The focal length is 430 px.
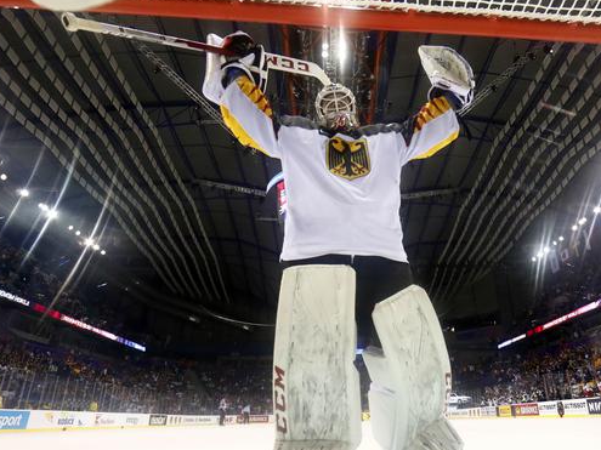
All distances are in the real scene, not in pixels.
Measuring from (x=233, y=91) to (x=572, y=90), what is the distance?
10.0 m

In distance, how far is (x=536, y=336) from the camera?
20.2 meters

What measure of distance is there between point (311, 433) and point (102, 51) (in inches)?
391

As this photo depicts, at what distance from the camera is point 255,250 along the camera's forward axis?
20.1m

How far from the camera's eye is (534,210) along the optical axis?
1472cm

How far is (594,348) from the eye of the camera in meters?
15.9

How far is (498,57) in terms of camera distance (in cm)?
931

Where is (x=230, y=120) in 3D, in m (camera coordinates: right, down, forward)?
(-0.28, -0.41, 1.74)

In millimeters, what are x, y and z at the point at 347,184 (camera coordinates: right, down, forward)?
(195, -161, 1758)

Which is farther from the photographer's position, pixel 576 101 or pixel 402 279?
pixel 576 101

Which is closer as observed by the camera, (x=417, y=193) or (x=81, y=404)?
(x=81, y=404)

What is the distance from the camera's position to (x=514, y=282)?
2226 cm

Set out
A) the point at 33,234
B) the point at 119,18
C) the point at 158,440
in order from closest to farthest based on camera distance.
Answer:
the point at 158,440 → the point at 119,18 → the point at 33,234

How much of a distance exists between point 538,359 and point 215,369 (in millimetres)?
17559

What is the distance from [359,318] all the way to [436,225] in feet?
54.1

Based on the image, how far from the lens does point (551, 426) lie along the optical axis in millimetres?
6234

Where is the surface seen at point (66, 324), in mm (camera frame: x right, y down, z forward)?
(-9718, 4167, 18140)

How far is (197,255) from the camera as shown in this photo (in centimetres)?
2091

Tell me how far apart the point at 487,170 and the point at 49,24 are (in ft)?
37.9

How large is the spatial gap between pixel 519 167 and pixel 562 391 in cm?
805

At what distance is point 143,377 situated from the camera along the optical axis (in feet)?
71.2

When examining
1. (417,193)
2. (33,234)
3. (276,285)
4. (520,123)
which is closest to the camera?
(520,123)

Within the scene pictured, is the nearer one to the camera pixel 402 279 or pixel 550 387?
pixel 402 279
